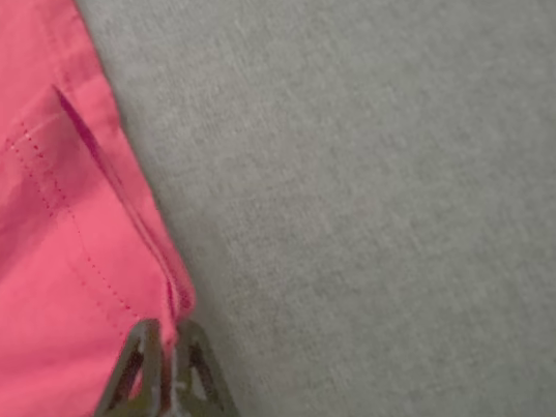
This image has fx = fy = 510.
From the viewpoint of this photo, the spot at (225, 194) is 162 mm away.
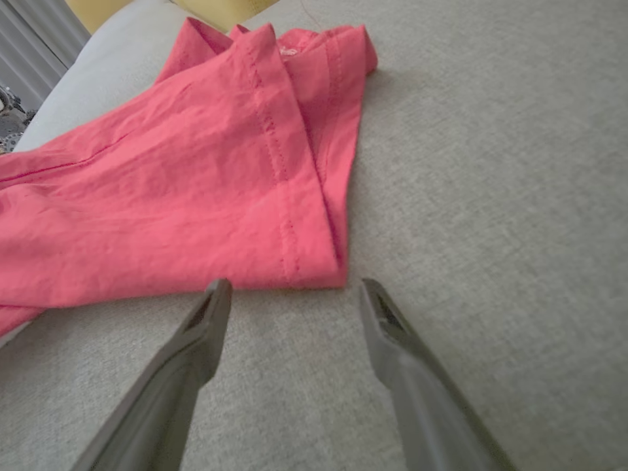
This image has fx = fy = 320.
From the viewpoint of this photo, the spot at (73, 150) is 172 mm away.
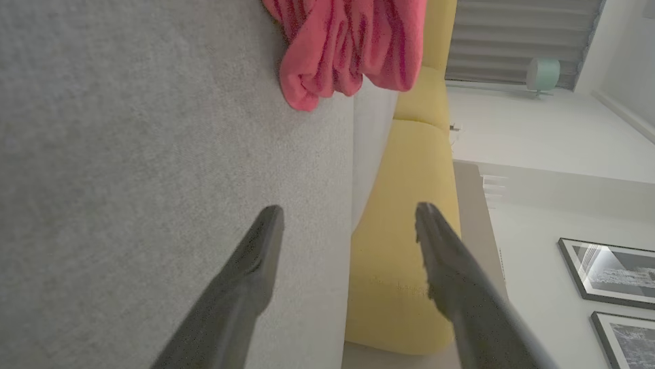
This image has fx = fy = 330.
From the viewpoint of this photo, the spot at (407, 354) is 1002 mm away.
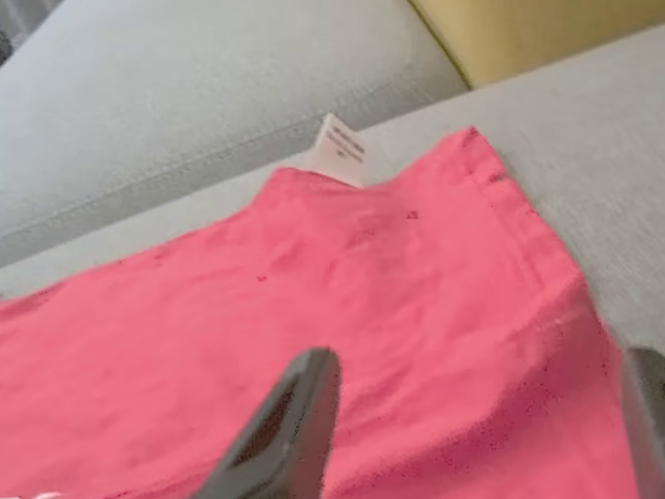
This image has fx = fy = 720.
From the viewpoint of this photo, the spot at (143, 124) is 637 mm away.
